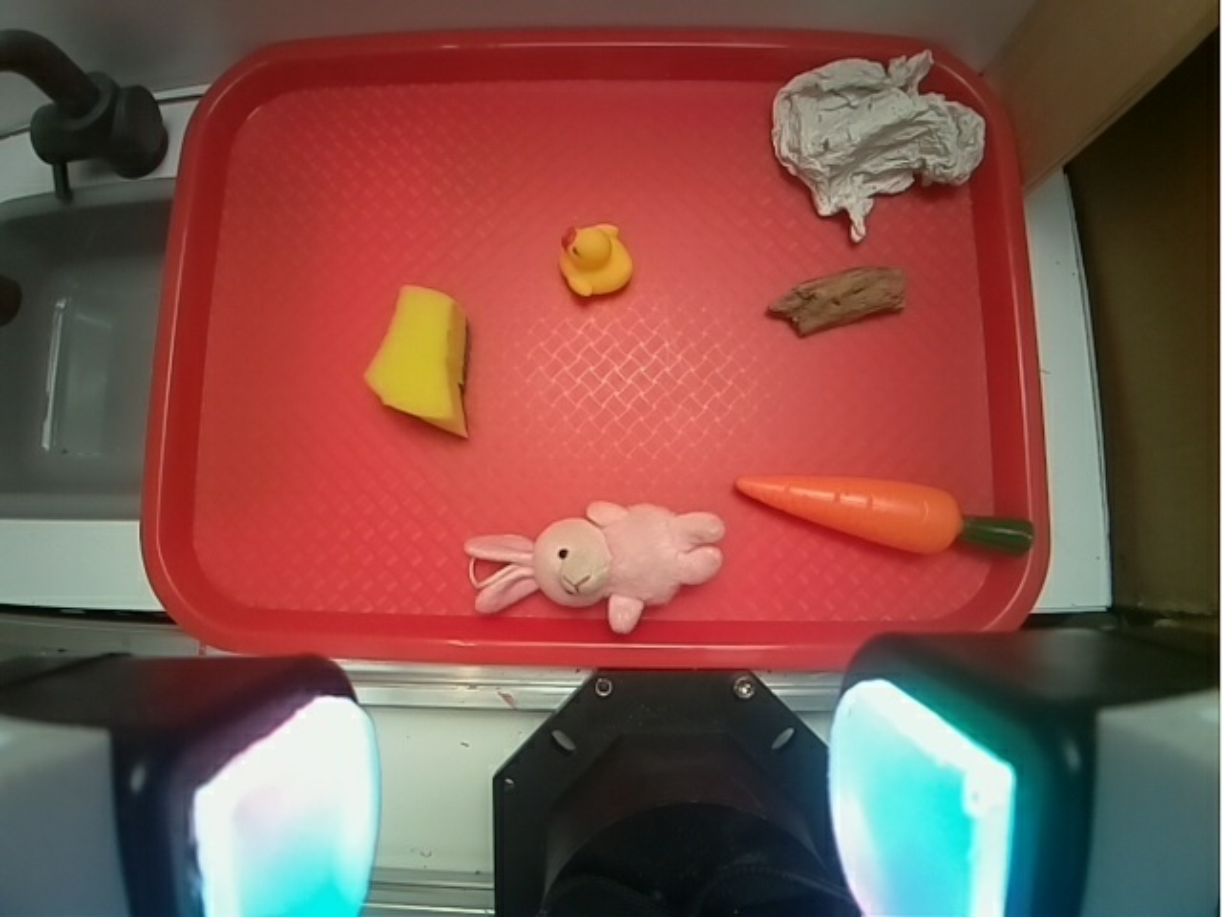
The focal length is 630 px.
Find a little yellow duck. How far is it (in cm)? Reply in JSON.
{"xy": [594, 262], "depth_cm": 28.2}
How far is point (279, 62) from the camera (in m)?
0.300
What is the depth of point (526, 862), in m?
0.256
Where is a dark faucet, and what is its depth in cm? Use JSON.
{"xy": [77, 106], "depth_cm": 27.1}
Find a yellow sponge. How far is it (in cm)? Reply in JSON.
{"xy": [422, 358], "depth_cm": 26.7}
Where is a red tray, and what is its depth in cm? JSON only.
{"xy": [575, 153], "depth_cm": 30.4}
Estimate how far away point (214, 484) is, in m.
0.293
